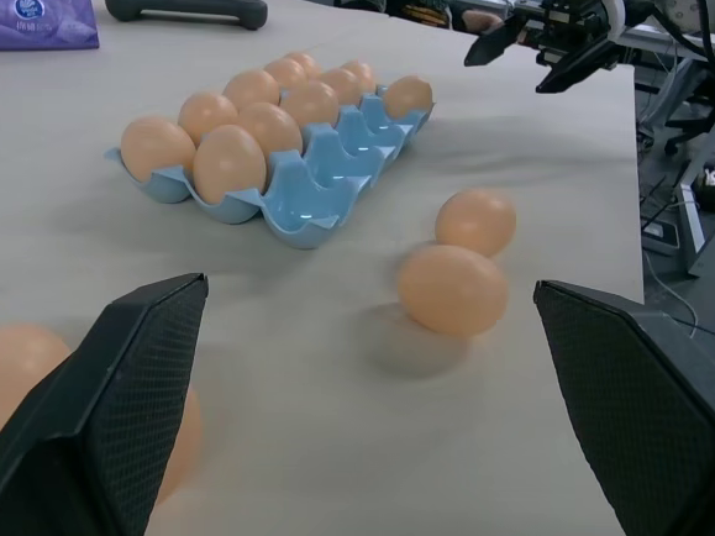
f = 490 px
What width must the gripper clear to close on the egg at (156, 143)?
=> Around 0.038 m across.
